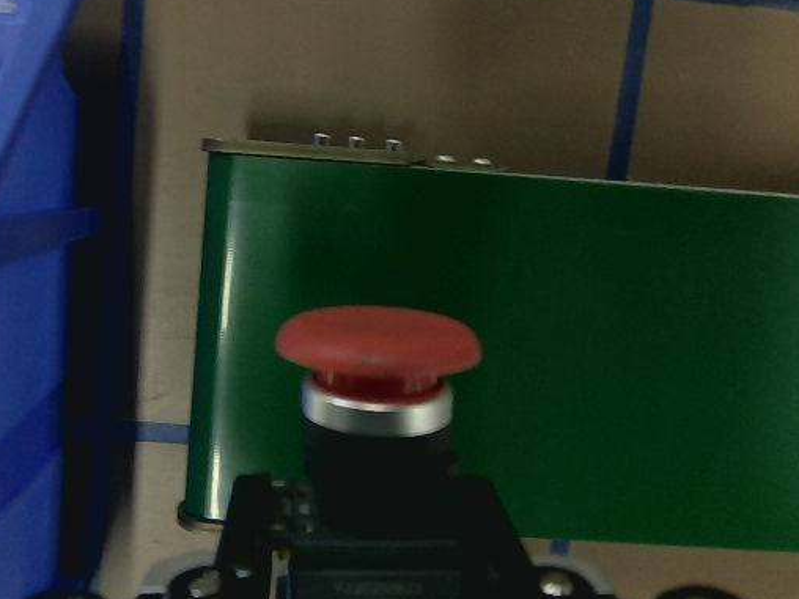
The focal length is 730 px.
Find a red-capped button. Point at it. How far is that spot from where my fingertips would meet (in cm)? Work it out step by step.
Where the fingertips would meet: at (372, 517), depth ≈ 16.0 cm
Red-capped button: at (382, 354), depth ≈ 14.0 cm
Forward = object depth − fingertip depth = 14.0 − 16.0 = -2.0 cm
Right of the fingertips ≈ 0.0 cm
Down from the fingertips ≈ -3.9 cm
Straight-line distance = √(forward² + right² + down²) = √((-2.0)² + 0.0² + (-3.9)²) = 4.4 cm
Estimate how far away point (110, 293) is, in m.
0.358
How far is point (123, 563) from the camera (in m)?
0.375
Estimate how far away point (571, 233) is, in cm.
29.1
